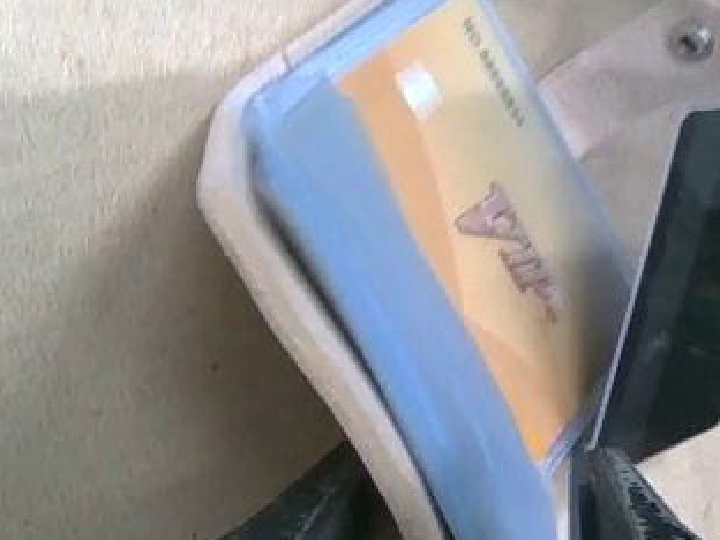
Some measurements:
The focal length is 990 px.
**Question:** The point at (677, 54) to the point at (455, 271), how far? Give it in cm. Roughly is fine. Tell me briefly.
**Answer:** The distance separating the point at (677, 54) and the point at (455, 271) is roughly 8 cm.

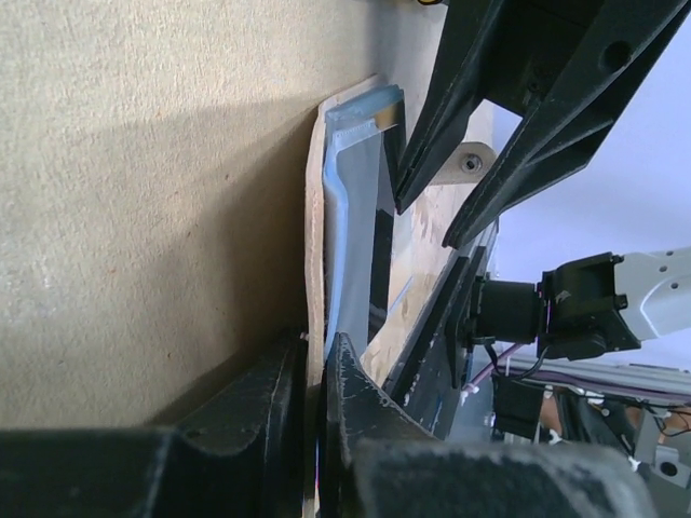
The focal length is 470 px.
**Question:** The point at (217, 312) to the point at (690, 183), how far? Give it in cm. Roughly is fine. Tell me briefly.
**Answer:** The distance separating the point at (217, 312) and the point at (690, 183) is roughly 71 cm.

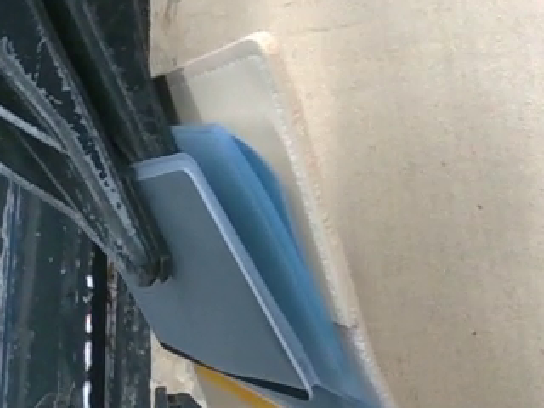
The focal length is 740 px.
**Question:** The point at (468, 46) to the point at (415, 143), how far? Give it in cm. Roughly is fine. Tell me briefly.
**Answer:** The distance separating the point at (468, 46) and the point at (415, 143) is roughly 4 cm.

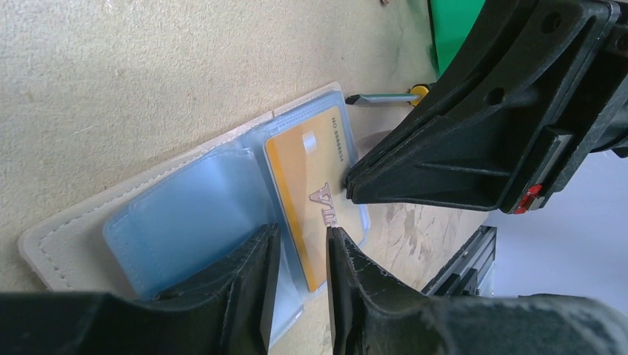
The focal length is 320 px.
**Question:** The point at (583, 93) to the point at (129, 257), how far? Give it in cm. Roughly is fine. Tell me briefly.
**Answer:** The distance separating the point at (583, 93) and the point at (129, 257) is roughly 19 cm.

